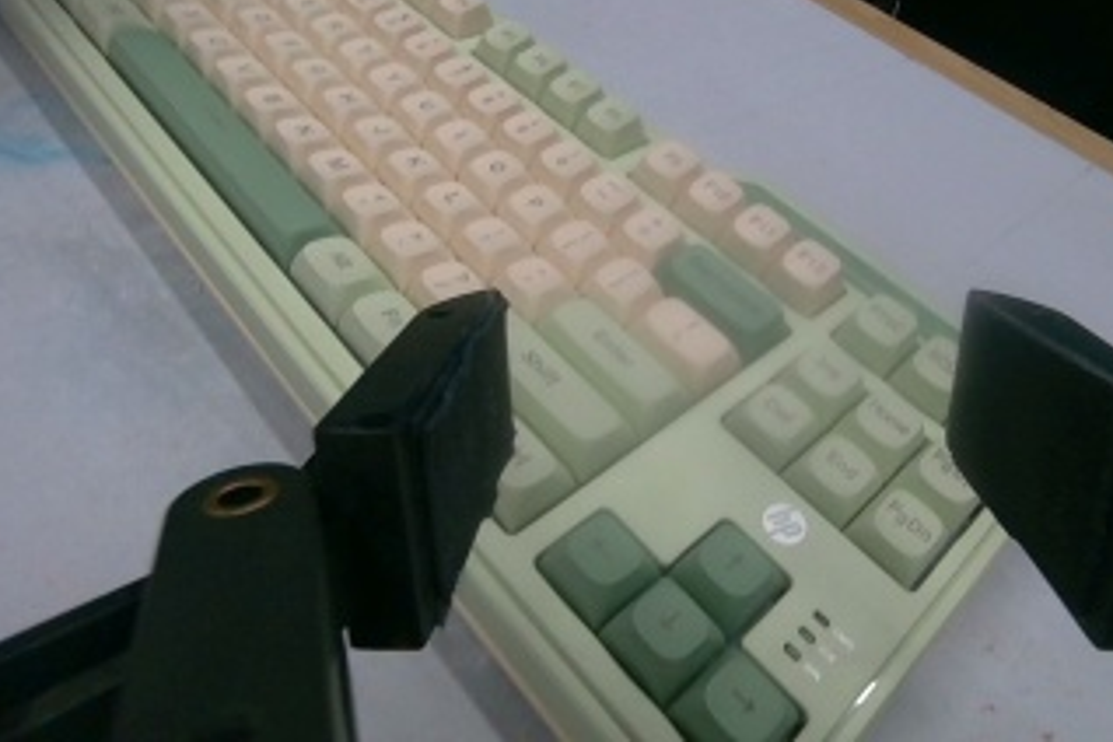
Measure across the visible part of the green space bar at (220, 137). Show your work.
Physical size ~ 1.8 cm
Opposite edges: (192, 162), (243, 119)
Apparent size = sqrt((243 - 192)**2 + (162 - 119)**2) = 67 px
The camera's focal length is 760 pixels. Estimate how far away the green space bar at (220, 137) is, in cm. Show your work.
Depth = focal length * physical size / apparent size = 760 * 1.8 / 67 = 20.4 cm
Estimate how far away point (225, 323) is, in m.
0.203
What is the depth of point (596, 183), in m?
0.226
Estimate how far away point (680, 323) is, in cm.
19.7
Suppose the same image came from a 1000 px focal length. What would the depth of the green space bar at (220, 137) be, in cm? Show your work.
Depth = focal length * physical size / apparent size = 1000 * 1.8 / 67 = 26.9 cm
